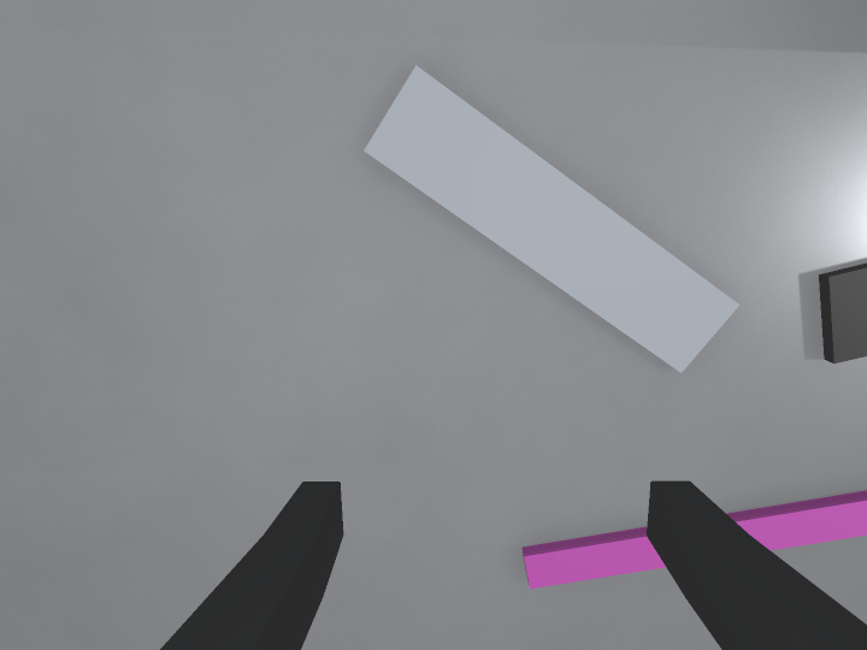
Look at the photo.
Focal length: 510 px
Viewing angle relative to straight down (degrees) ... 15 degrees
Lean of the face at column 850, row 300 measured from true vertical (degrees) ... 90 degrees
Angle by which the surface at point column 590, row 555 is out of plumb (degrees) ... 90 degrees
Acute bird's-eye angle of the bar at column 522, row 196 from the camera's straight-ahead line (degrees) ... 57 degrees
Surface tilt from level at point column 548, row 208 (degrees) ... 0 degrees
